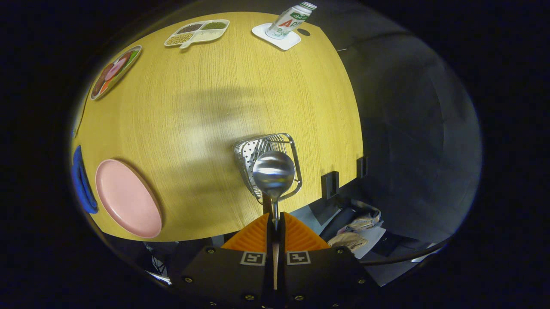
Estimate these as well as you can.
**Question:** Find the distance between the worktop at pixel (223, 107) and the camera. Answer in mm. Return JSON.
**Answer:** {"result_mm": 241}

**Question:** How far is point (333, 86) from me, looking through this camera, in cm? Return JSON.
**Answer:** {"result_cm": 36.8}

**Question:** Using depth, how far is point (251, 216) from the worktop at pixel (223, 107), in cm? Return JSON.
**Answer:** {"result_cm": 27.5}

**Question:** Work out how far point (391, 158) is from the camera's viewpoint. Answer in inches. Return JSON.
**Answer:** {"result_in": 27.0}

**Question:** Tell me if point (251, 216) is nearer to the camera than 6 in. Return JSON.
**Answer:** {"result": false}

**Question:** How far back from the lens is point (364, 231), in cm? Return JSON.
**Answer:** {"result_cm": 89.4}

